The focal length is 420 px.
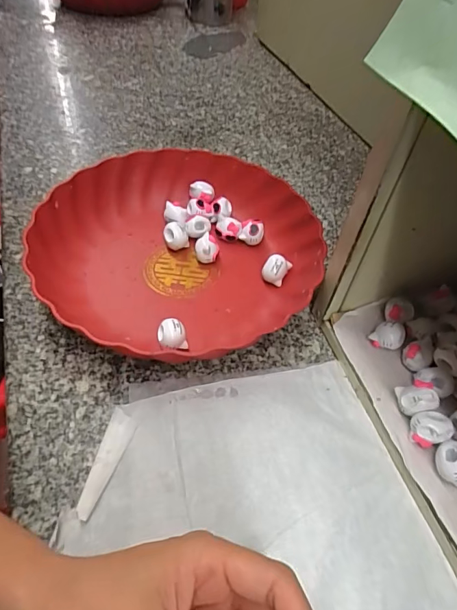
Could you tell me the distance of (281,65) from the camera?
2.294 feet

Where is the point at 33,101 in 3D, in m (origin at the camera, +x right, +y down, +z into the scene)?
(-0.273, -0.285, 0.591)

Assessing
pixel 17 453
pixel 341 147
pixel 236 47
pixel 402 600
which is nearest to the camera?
pixel 402 600

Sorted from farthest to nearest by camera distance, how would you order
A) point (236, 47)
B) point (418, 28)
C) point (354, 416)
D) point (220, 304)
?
point (236, 47)
point (220, 304)
point (354, 416)
point (418, 28)

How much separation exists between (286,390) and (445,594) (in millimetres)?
148

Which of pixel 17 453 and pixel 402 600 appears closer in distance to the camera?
pixel 402 600

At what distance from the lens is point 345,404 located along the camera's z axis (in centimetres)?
31.4

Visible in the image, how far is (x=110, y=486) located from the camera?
266mm

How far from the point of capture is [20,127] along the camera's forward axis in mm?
548

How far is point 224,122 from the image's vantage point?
1.886ft

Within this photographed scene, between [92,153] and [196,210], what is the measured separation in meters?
0.191

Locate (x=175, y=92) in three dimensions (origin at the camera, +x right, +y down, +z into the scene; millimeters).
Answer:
(-79, -312, 621)

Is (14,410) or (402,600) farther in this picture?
(14,410)

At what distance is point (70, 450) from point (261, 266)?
221 mm

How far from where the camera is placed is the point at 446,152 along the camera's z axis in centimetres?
23.6

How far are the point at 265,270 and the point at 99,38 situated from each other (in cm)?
63.4

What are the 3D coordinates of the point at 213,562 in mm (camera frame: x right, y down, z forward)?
(-6, 107, 176)

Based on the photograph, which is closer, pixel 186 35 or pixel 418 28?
pixel 418 28

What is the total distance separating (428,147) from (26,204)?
386mm

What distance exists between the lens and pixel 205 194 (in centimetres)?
43.3

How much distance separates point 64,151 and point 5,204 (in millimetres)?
115

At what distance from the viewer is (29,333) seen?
1.117ft

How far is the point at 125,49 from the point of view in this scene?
0.724 m
